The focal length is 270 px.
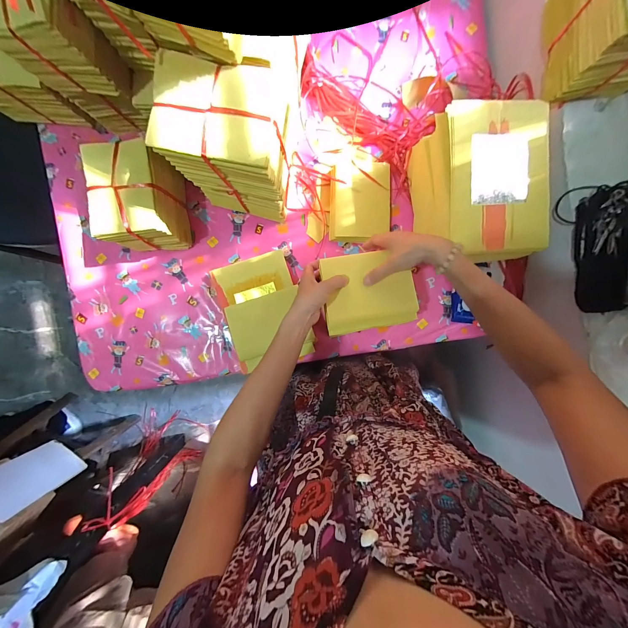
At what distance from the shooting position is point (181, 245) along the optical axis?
1.848ft

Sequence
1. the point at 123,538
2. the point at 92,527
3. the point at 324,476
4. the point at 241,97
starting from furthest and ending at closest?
1. the point at 123,538
2. the point at 92,527
3. the point at 241,97
4. the point at 324,476

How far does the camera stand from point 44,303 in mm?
1298

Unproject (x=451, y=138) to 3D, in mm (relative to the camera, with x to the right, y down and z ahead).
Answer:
(220, -280, 434)

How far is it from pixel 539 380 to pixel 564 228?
1.141 ft

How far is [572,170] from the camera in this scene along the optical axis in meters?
0.474

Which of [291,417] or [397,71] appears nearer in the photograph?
[291,417]

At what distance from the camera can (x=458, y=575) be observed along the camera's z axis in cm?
16.1

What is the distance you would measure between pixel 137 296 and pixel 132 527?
1.099 meters

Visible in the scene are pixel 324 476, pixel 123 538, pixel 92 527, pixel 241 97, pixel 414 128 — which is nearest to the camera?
pixel 324 476

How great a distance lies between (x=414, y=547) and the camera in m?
0.181

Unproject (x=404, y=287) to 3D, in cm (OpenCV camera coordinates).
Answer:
(15.8, -4.6, 47.2)

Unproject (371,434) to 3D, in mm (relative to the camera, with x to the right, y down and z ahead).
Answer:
(62, 131, 296)

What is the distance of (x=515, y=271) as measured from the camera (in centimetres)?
58.9

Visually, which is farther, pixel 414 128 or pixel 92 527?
pixel 92 527

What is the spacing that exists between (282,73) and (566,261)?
0.631 meters

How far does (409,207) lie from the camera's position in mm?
602

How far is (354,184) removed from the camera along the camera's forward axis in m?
0.565

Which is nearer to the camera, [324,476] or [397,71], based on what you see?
[324,476]

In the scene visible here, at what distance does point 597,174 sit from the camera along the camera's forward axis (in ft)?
1.535

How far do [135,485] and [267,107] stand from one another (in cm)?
134.6

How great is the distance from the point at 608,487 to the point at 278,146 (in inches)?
19.58

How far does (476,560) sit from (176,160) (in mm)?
533
